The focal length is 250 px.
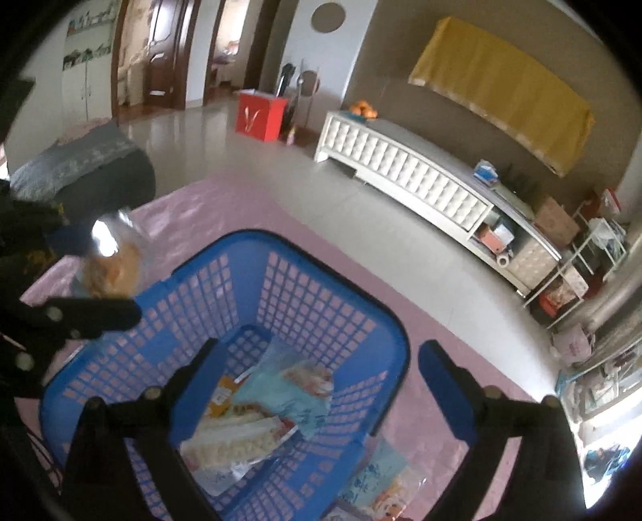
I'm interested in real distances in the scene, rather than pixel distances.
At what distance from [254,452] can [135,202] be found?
0.70 metres

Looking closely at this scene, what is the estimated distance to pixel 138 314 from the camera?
0.319 feet

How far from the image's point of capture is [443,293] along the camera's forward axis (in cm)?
107.2

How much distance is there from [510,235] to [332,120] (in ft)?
4.27

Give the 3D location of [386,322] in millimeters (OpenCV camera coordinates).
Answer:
(49, 39, 183)

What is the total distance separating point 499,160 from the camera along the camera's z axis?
114.0 centimetres

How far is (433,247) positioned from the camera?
127.6 centimetres

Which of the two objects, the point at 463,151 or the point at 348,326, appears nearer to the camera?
the point at 348,326

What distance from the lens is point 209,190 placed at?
42.7 cm

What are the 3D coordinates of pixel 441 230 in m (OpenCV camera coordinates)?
(0.757, -0.269, 1.418)

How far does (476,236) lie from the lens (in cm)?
126.9

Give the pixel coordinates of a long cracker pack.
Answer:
[236, 436]

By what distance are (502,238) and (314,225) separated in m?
1.09

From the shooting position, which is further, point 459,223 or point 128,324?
point 459,223

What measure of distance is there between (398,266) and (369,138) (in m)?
0.80

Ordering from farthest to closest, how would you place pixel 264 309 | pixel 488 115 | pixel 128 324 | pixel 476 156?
pixel 476 156
pixel 488 115
pixel 264 309
pixel 128 324

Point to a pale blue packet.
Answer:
[288,394]

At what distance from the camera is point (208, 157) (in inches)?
53.75

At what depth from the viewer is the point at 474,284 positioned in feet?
3.86
